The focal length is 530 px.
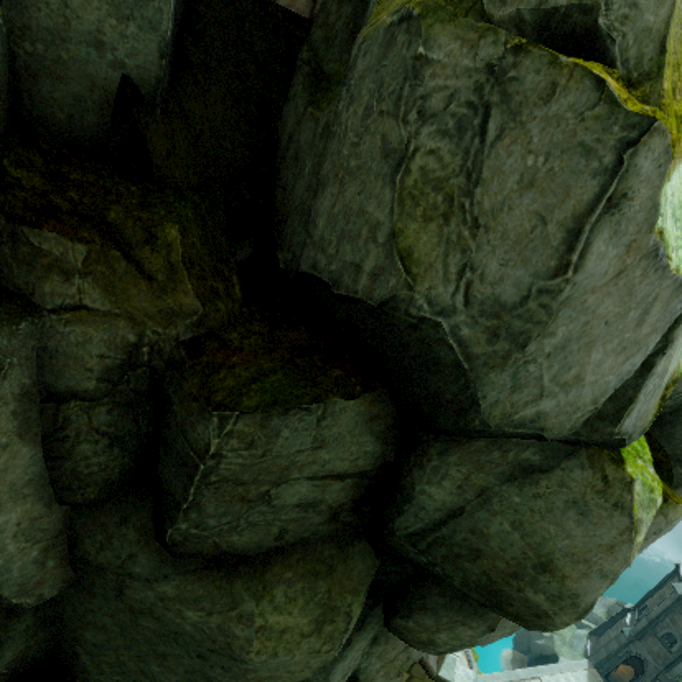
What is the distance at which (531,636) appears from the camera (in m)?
43.5

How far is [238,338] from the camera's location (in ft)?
12.6

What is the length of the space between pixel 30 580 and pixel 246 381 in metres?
2.89

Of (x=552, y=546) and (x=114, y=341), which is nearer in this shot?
(x=114, y=341)

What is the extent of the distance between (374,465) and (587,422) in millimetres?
1610

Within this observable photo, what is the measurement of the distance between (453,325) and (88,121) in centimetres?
291

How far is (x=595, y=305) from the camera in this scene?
2901mm

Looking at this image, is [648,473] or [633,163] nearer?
[633,163]

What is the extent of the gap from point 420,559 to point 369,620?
2789 millimetres

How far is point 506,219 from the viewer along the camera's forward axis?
2.76 meters

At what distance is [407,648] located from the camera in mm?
8161

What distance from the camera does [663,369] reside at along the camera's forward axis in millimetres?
3603

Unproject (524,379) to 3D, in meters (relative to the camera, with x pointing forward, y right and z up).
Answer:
(3.09, 1.04, -0.24)

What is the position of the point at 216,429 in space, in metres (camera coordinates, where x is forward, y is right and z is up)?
(3.23, -0.79, -0.57)

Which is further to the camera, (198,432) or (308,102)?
(308,102)

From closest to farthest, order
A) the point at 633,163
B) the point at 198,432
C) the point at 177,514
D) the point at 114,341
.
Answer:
the point at 633,163 → the point at 198,432 → the point at 114,341 → the point at 177,514

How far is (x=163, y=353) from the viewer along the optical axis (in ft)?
12.0

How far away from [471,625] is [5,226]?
5507mm

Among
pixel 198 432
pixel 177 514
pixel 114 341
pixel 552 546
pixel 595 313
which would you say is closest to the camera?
pixel 595 313

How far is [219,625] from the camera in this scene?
4630 millimetres

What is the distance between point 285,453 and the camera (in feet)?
11.8

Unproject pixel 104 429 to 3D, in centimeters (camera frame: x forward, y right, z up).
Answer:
(390, -183, -70)

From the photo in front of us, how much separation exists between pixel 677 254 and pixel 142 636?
19.0 ft
